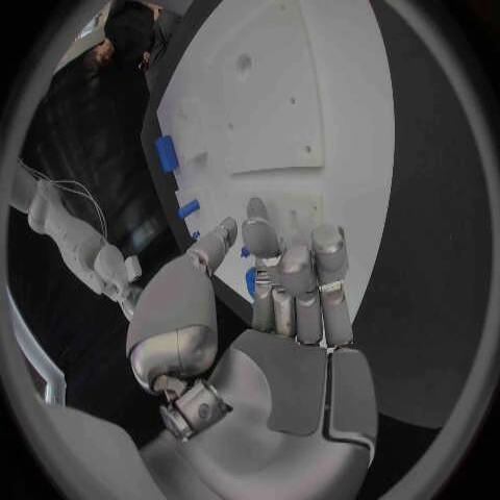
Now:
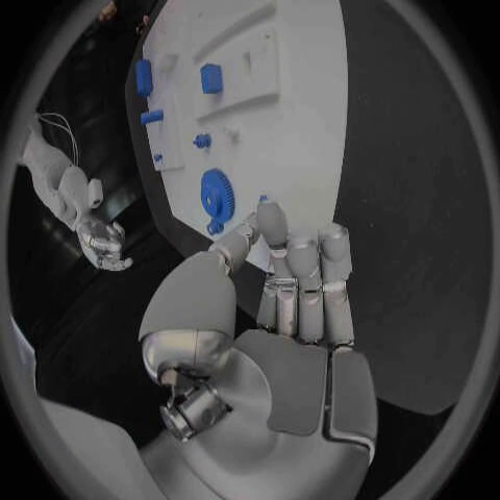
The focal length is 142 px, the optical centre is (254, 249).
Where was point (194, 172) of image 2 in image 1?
[236, 258]
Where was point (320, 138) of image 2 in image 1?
[348, 282]
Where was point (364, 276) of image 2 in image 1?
[371, 350]
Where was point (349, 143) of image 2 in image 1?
[369, 287]
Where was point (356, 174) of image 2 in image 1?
[371, 304]
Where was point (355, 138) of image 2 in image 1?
[374, 285]
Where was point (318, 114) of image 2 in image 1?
[349, 268]
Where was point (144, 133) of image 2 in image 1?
[171, 194]
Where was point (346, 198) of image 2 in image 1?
[362, 314]
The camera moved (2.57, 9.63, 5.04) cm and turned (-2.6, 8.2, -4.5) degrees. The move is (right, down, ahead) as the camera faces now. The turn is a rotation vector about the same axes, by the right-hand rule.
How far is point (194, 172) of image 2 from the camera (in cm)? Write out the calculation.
In image 1: (236, 258)
Lens distortion: too large to triangulate
Depth by eye ~ 20.1 cm
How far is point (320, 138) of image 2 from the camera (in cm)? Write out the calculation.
In image 1: (348, 282)
Lens distortion: too large to triangulate
Depth by eye ~ 8.9 cm
